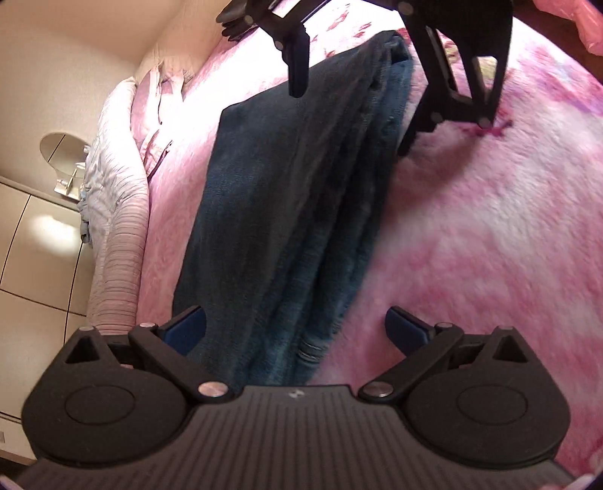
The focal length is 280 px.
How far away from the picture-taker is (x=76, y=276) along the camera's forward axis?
4.973ft

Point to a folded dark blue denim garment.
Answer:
[294,211]

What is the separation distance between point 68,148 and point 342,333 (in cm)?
229.6

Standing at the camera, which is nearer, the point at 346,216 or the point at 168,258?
the point at 346,216

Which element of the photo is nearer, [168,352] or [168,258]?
[168,352]

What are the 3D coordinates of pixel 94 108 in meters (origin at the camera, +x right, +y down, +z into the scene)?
(-1.325, -0.894, 1.295)

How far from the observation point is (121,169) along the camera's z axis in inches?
28.99

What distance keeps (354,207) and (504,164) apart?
0.088 meters

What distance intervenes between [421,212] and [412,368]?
0.089 m

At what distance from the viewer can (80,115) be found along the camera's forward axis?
51.87 inches

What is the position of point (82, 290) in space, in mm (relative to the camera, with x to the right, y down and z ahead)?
(-1507, 310, 1516)

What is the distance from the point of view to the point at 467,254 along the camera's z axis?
0.362 ft

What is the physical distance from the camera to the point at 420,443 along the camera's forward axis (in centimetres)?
4.2

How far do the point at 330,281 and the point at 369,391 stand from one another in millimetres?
98

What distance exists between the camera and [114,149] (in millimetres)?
755

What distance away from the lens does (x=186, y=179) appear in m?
0.552

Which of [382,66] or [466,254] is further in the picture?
[382,66]

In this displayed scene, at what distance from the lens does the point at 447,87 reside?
10.1 centimetres

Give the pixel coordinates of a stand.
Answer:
(62, 151)
